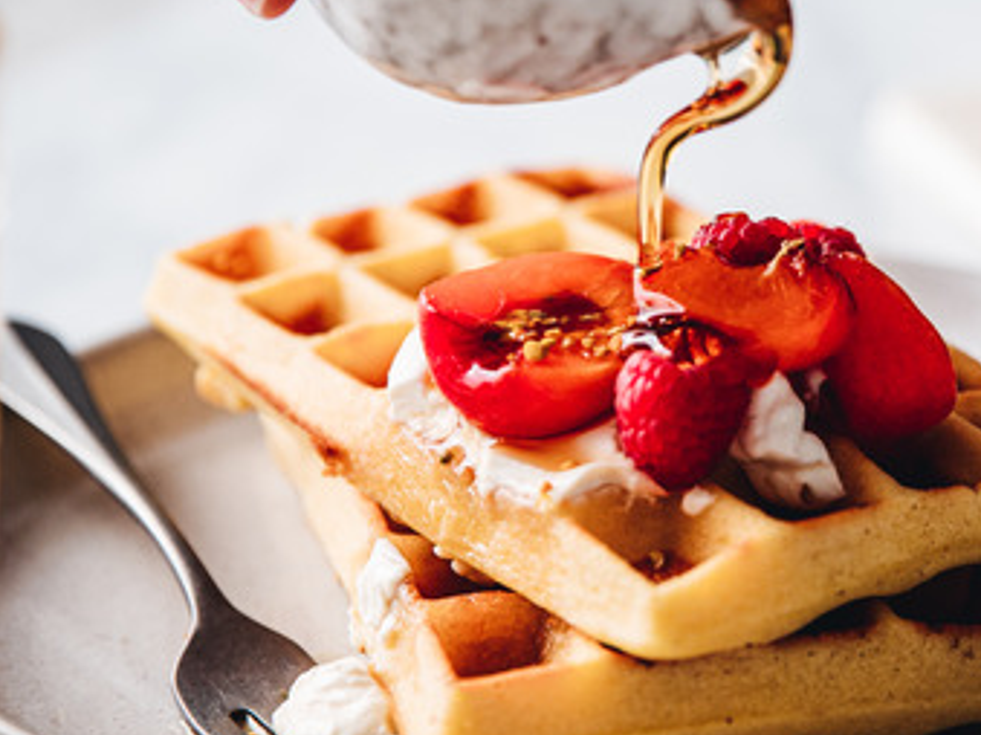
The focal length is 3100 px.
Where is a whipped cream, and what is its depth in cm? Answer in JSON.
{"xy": [600, 447], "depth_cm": 45.9}
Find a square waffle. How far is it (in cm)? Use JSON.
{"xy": [623, 545], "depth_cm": 45.0}
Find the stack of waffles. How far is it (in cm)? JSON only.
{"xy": [626, 571], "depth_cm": 44.0}
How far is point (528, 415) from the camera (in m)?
0.457
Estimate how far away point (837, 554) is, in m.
0.449
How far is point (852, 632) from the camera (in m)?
0.449
